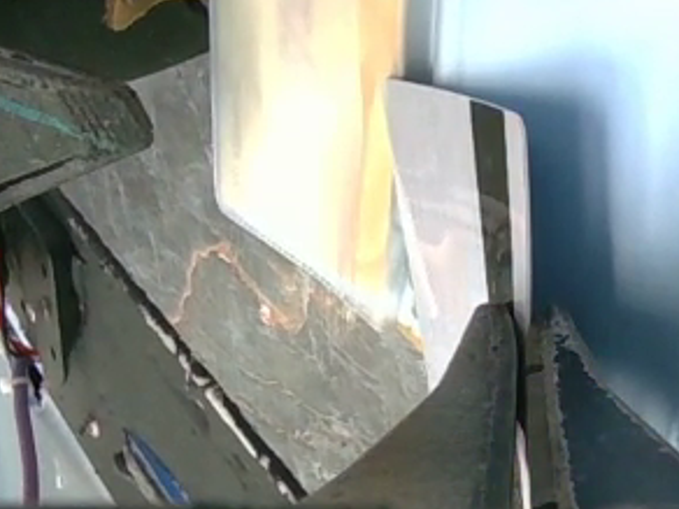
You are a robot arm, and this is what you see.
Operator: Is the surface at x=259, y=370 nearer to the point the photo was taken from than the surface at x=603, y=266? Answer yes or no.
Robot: No.
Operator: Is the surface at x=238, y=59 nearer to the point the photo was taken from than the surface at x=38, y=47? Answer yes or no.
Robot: Yes.
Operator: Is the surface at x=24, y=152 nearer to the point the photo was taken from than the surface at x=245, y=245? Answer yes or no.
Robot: Yes.
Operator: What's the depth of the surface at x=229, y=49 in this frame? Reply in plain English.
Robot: The distance between the lens and the surface at x=229, y=49 is 21.1 cm.
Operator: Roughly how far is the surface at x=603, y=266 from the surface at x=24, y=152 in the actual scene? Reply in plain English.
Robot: The direct distance between the surface at x=603, y=266 and the surface at x=24, y=152 works out to 12.1 cm.
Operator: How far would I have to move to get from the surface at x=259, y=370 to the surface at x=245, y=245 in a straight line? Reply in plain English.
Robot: The distance from the surface at x=259, y=370 to the surface at x=245, y=245 is 3.6 cm.
